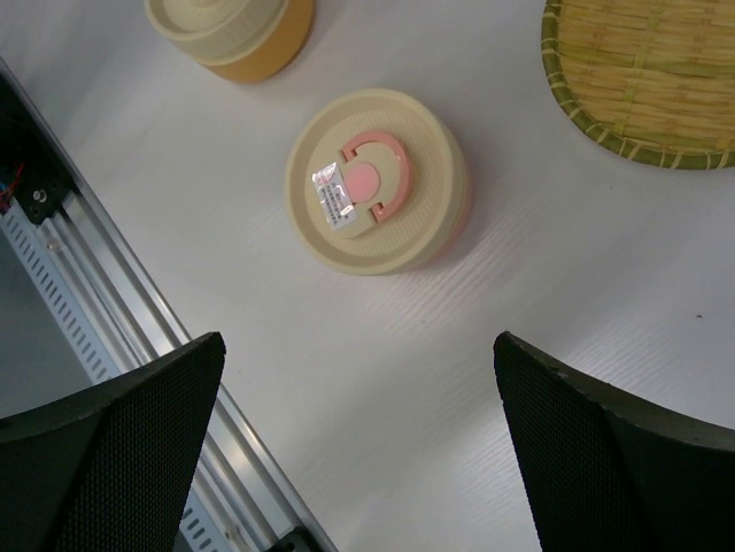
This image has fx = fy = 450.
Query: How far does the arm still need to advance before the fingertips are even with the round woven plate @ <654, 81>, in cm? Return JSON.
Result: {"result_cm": 18.3}
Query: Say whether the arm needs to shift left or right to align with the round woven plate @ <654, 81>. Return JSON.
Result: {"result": "right"}
